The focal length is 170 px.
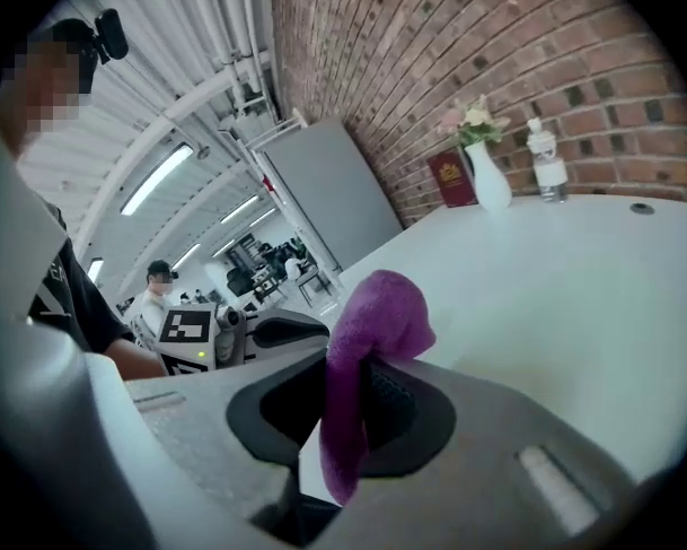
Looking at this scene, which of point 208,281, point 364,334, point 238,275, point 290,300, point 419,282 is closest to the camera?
point 364,334

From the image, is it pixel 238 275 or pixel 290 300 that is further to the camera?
pixel 290 300

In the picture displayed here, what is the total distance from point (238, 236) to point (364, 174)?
4.020 m

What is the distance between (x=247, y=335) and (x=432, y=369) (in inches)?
7.92

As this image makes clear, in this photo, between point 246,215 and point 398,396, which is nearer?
point 398,396

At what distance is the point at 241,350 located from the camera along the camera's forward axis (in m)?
0.167

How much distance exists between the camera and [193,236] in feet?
11.368

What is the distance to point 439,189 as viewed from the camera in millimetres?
605

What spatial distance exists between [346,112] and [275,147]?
1.600 ft

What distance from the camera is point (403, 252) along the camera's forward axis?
1.754ft

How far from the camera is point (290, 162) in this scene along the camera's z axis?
0.820m

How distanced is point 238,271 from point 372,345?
3415mm

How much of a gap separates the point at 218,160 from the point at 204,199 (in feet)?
3.059

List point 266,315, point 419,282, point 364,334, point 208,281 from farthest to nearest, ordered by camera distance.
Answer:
point 208,281, point 419,282, point 266,315, point 364,334

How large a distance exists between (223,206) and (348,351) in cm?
485.1

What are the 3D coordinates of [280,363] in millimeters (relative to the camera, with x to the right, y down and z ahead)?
(-32, 45, 79)

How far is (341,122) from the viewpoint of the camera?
90.8cm

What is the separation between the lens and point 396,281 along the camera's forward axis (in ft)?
0.366

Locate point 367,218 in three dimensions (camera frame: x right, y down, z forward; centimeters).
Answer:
(14.5, -34.4, 99.8)

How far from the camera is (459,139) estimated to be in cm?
34.2

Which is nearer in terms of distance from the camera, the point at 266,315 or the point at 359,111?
the point at 266,315

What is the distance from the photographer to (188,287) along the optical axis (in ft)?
12.083

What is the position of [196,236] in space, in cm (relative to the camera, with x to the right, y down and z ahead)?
(-375.2, -93.0, 349.4)
